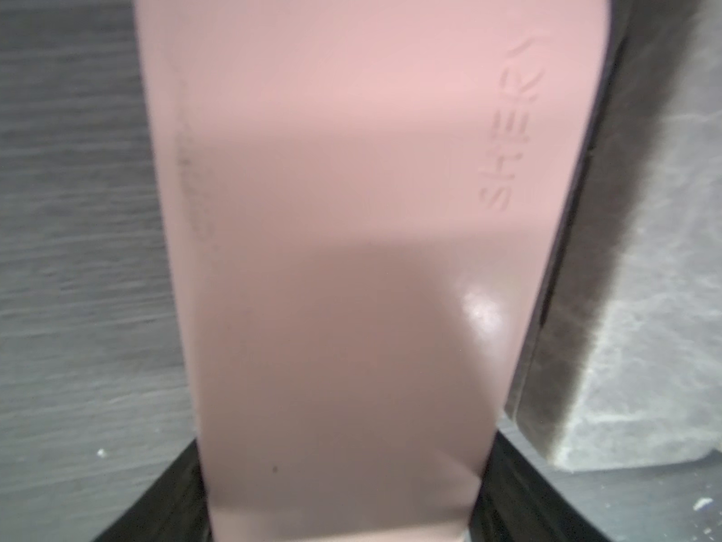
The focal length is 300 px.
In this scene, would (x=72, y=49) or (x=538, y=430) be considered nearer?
(x=72, y=49)

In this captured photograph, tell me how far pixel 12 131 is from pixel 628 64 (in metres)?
0.15

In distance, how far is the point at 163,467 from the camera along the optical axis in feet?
0.38

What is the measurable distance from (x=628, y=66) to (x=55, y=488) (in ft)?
0.72

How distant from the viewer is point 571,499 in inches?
6.52

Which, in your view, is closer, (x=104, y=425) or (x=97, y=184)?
(x=97, y=184)

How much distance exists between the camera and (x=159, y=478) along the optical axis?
2.62 inches

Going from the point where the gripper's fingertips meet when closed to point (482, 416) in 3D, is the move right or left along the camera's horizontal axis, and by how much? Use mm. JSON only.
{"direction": "right", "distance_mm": 36}

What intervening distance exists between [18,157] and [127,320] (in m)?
0.05

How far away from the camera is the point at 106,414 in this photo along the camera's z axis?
4.08 inches

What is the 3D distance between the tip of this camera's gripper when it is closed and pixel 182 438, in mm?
65

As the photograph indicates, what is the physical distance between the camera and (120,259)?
0.09m

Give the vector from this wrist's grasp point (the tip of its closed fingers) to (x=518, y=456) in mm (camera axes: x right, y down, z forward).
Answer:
(46, -4, -17)

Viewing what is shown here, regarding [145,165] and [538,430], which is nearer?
[145,165]

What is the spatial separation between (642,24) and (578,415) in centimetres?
9.3

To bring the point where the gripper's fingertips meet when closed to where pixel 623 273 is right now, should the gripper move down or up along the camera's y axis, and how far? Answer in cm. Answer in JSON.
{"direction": "up", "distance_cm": 4.7}

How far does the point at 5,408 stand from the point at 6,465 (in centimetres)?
2.4

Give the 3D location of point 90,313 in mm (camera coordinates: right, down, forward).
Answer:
(-87, 13, 91)

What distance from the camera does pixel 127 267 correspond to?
0.291 feet

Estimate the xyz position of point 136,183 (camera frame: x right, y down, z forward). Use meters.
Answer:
(-0.065, -0.024, 0.082)

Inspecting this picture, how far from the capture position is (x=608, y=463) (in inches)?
4.05

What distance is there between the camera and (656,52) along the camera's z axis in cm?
6.8

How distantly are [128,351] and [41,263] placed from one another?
3.5 centimetres

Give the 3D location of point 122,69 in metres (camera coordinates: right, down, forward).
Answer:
(-0.062, -0.049, 0.073)

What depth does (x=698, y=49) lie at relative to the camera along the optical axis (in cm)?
6.4
